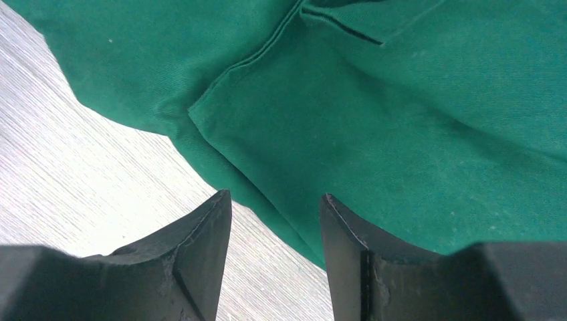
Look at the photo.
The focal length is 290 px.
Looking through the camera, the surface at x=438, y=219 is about 19.1 centimetres away.
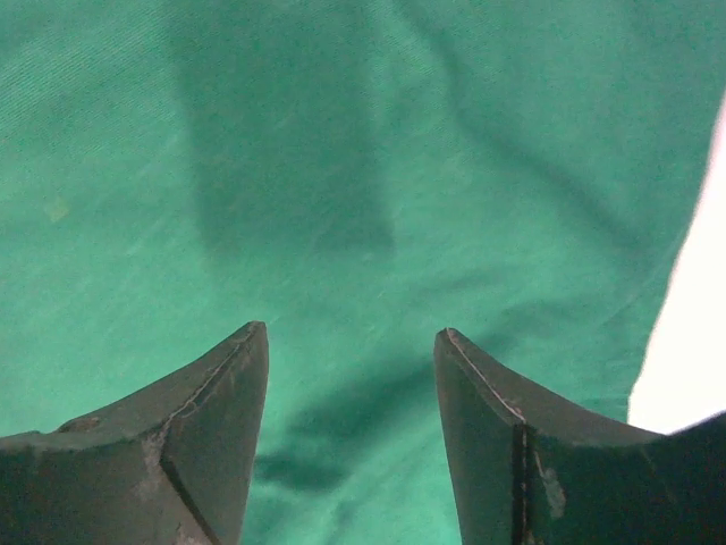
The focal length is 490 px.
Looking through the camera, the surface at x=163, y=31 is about 13.9 centimetres away.
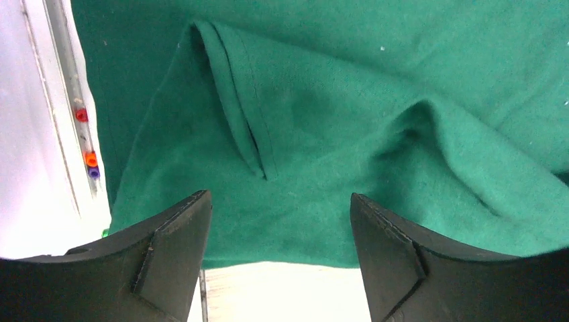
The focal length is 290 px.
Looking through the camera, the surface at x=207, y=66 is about 15.3 centimetres away.
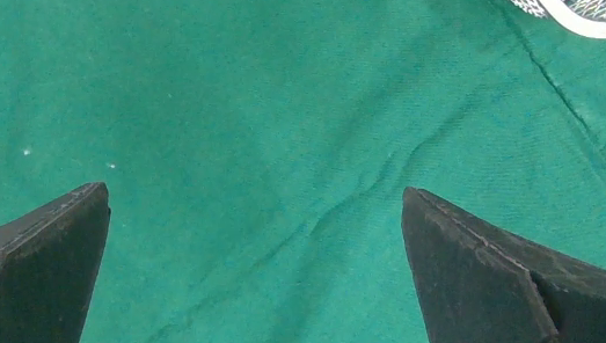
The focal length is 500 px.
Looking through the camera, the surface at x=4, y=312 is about 8.7 centimetres away.
